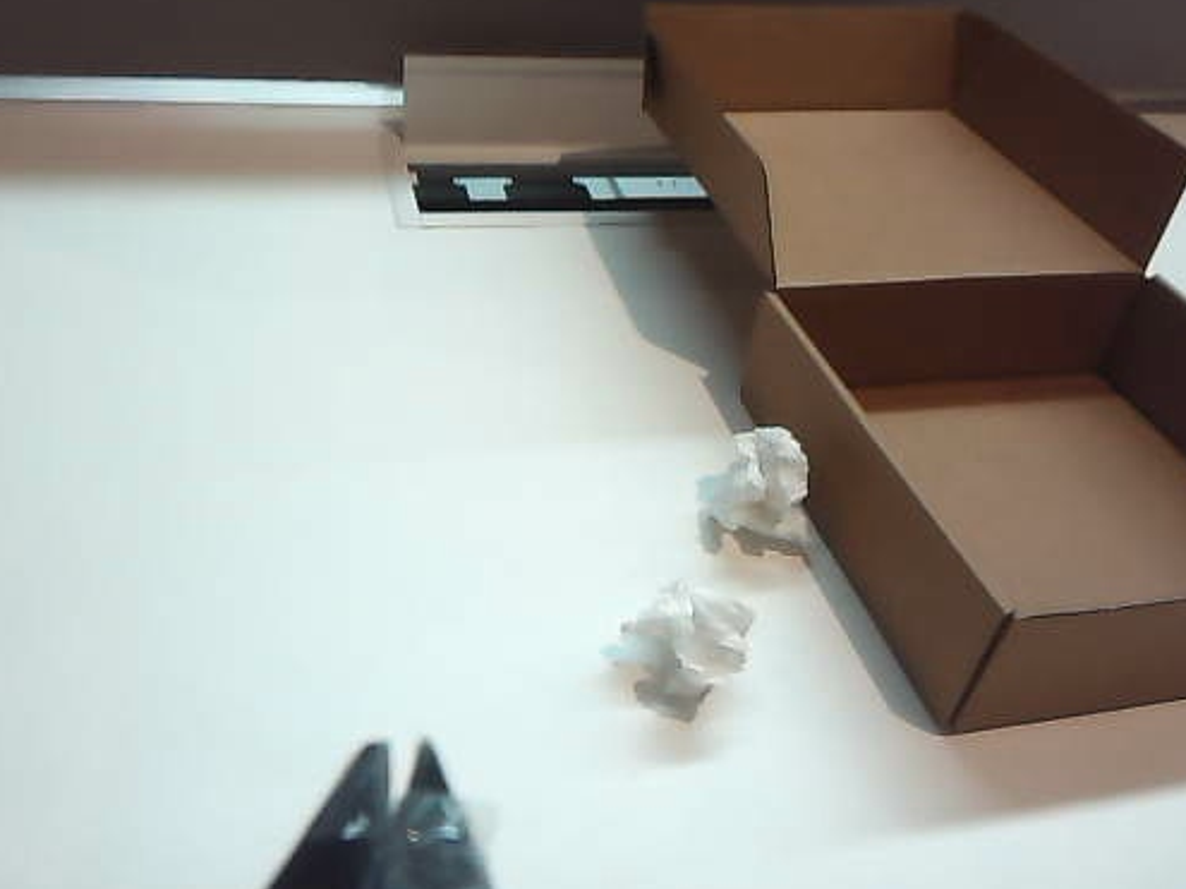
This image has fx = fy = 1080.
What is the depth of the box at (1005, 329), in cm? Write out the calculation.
Physical size ≈ 21.1 cm
Edges: (748, 406), (1163, 282)
Size in pixels = √((1163 − 748)² + (406 − 282)²) = 433 px
Depth = focal length × physical size ÷ size in pixels = 1080 × 21.1 ÷ 433 = 52.6 cm
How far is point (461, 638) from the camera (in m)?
0.387
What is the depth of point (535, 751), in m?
0.355
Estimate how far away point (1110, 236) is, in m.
0.542
